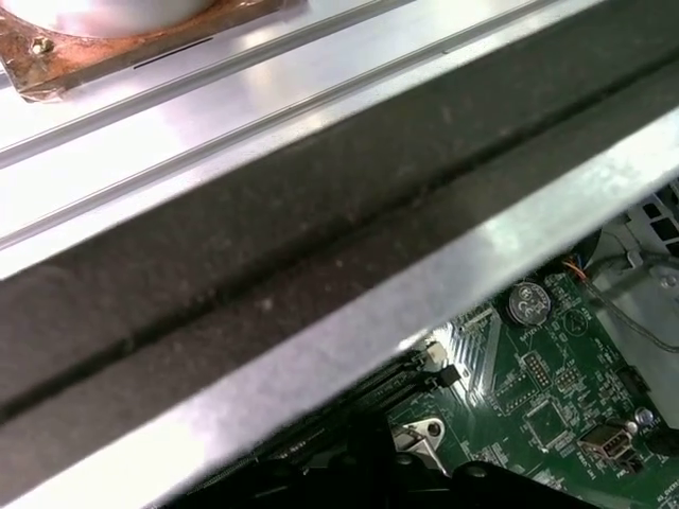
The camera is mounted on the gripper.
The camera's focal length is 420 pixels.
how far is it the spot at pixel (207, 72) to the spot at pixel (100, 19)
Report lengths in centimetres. Around 5.4 cm, point to point.
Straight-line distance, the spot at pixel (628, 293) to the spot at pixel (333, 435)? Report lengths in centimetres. I'd say 17.0 cm.
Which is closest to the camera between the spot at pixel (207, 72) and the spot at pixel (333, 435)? That's the spot at pixel (333, 435).
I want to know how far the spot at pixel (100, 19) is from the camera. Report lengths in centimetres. 20.4 cm or so.
